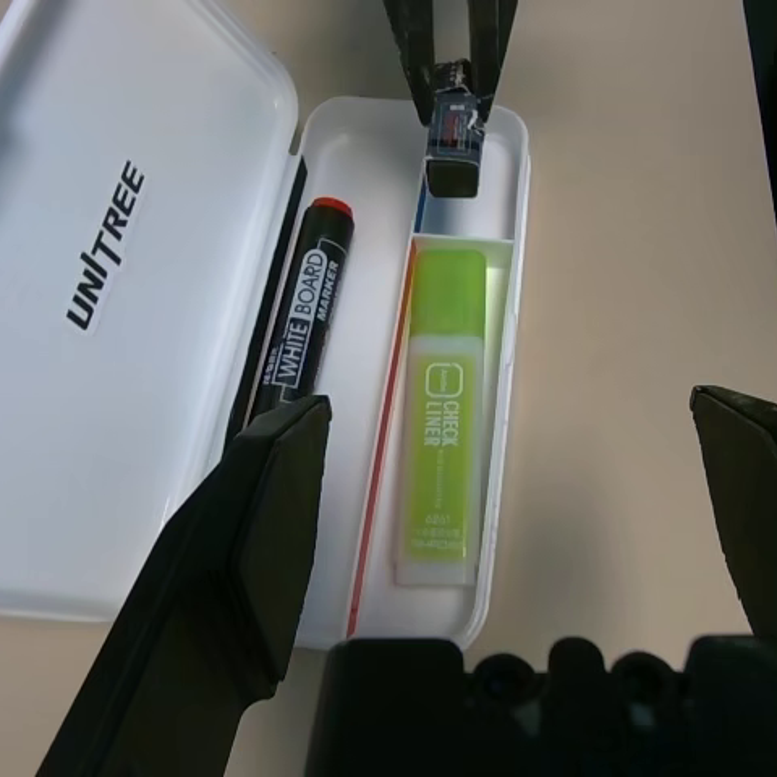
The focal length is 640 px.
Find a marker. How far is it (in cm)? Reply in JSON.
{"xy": [295, 343], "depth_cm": 20.3}
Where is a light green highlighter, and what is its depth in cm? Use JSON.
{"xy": [439, 501], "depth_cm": 19.1}
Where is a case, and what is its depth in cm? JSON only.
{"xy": [83, 429], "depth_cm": 16.4}
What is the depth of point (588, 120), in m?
0.258
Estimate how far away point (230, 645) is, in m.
0.082
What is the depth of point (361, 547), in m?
0.185
